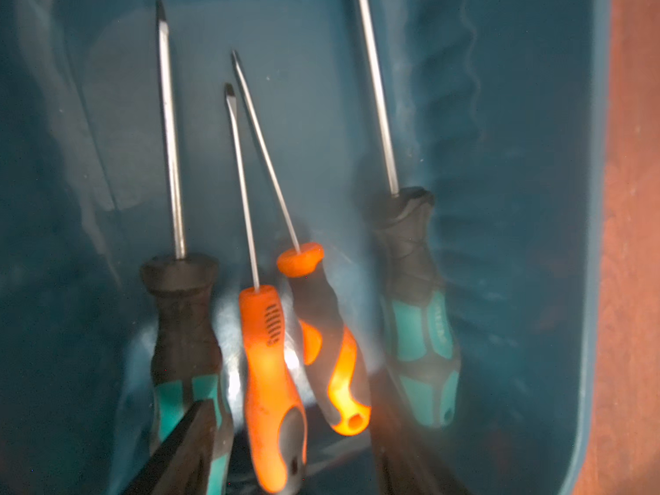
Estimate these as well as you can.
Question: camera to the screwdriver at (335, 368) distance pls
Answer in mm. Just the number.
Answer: 113

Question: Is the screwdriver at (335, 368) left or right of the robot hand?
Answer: right

